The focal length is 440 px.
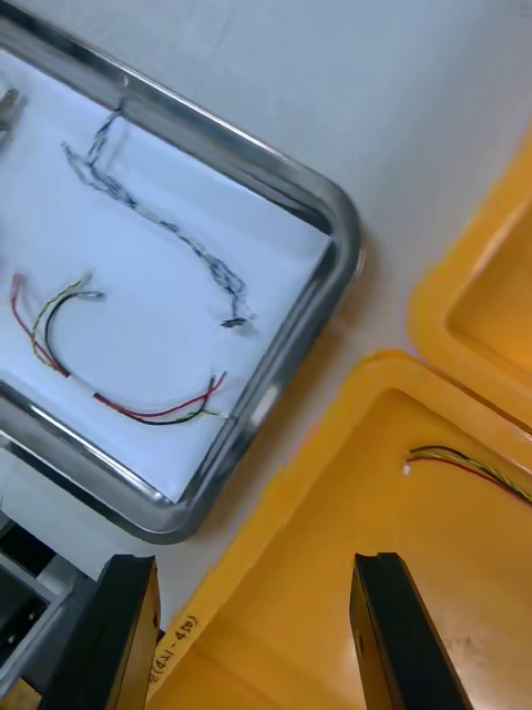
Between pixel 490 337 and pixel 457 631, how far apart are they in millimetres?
200

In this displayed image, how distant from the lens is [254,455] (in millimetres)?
300

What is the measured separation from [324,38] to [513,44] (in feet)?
0.322

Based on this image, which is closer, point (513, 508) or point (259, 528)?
point (259, 528)

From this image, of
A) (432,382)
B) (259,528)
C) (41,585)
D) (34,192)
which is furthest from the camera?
(41,585)

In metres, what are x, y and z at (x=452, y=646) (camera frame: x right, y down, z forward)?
(0.133, 0.198, 0.293)

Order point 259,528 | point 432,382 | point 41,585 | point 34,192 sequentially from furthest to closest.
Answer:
point 41,585 → point 34,192 → point 259,528 → point 432,382

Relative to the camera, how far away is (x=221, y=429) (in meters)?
0.297

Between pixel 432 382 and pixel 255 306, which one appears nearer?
pixel 432 382

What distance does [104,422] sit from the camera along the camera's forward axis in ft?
1.040

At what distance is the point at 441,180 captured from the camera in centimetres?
24.3

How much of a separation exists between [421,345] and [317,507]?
0.488 feet

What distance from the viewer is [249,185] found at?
26.1cm

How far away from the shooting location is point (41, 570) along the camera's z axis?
0.605 meters

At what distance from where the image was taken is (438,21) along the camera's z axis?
0.229 meters

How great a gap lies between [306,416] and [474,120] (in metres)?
0.195

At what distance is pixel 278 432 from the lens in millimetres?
293

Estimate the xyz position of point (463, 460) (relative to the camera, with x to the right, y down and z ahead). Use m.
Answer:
(0.128, 0.065, 0.268)

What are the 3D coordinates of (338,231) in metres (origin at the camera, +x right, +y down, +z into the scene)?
(0.044, -0.066, 0.233)

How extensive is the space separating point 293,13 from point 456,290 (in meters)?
0.183

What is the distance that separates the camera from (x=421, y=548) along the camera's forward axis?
11.20 inches

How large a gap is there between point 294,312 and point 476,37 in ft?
0.567

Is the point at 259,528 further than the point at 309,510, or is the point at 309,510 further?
the point at 309,510
